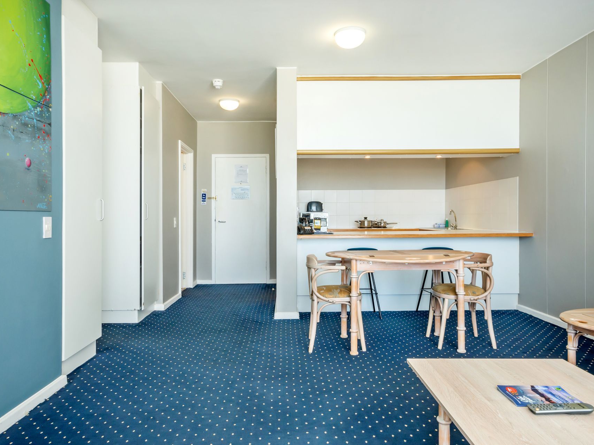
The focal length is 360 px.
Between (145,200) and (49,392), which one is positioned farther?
(145,200)

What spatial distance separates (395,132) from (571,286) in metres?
2.41

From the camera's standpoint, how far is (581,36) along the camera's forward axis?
346 cm

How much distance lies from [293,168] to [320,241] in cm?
91

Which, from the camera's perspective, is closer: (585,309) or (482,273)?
(585,309)

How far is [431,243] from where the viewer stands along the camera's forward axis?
4.39m

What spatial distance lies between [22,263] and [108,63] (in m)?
2.64

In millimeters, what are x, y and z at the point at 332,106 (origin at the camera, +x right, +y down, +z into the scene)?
(425, -1381, 4337)

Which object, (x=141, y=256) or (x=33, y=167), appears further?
(x=141, y=256)

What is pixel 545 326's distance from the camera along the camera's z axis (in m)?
3.77

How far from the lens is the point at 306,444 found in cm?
182

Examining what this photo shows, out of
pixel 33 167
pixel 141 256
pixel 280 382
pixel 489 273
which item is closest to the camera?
pixel 33 167

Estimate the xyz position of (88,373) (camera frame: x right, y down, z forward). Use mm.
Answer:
(-1539, 1118, 2640)

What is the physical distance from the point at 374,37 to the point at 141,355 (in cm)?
353

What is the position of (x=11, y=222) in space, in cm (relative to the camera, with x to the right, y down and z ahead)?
(-159, 0, 198)

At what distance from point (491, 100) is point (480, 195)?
1308 millimetres

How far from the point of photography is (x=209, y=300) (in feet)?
16.4

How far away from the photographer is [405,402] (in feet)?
7.30

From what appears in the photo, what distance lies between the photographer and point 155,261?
4290mm

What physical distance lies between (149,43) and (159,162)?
139 centimetres

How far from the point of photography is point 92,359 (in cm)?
289

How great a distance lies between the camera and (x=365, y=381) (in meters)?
2.50

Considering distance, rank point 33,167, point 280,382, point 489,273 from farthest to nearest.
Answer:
1. point 489,273
2. point 280,382
3. point 33,167
